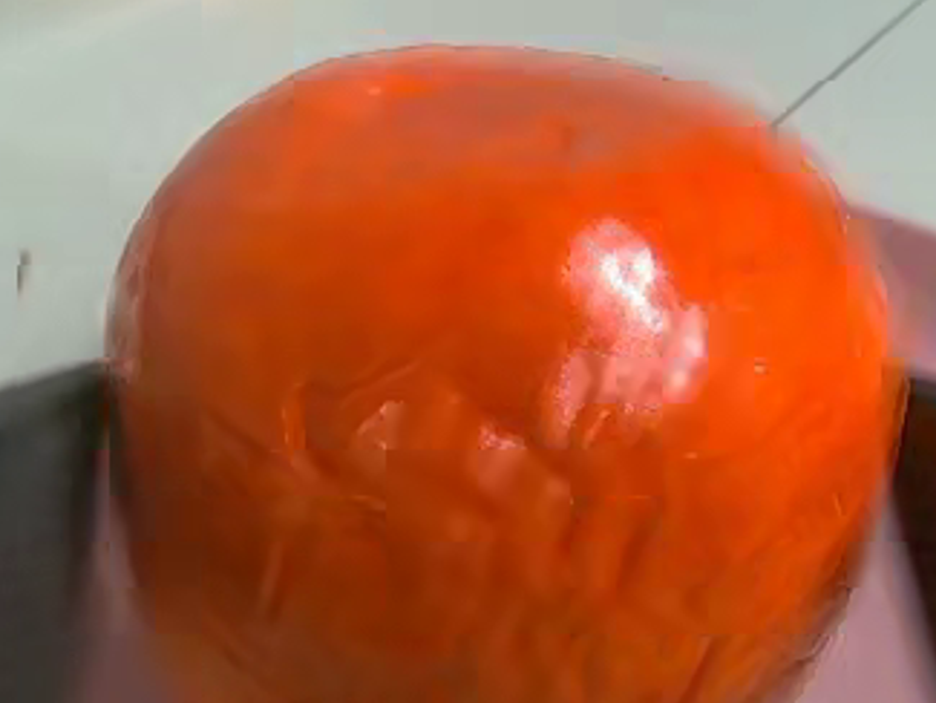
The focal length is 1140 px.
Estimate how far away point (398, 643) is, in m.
0.076
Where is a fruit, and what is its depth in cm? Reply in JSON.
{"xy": [502, 448], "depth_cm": 7.4}
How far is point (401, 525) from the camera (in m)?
0.074
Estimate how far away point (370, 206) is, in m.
0.081
